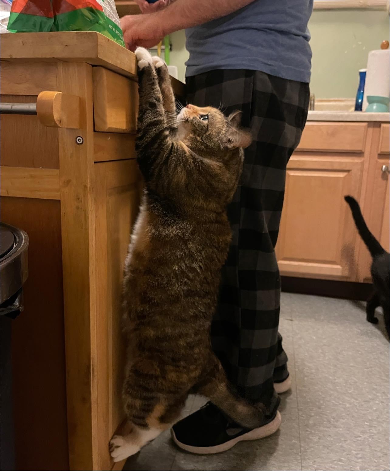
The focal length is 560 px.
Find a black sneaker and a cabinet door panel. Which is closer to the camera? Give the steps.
Black sneaker: at (217, 431), depth ≈ 148.1 cm
Cabinet door panel: at (319, 217), depth ≈ 237.1 cm
Comparison: 148.1 < 237.1
Closer to the camera: black sneaker
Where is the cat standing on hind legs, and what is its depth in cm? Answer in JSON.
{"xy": [177, 260], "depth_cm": 129.6}
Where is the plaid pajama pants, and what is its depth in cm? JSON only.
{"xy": [254, 225], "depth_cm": 139.7}
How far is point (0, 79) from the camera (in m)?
1.10
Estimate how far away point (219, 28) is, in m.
1.33
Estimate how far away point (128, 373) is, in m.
1.32
